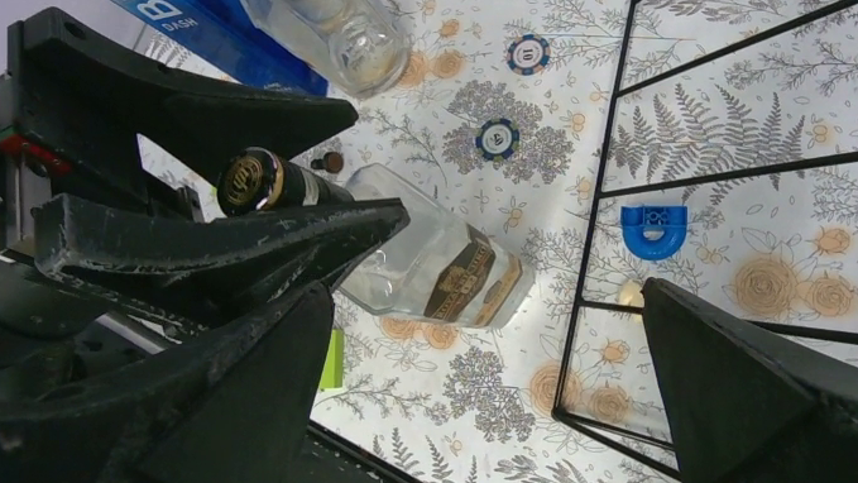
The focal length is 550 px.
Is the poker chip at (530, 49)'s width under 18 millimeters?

No

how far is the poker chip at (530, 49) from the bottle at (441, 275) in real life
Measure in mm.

285

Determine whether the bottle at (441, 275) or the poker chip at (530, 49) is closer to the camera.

bottle

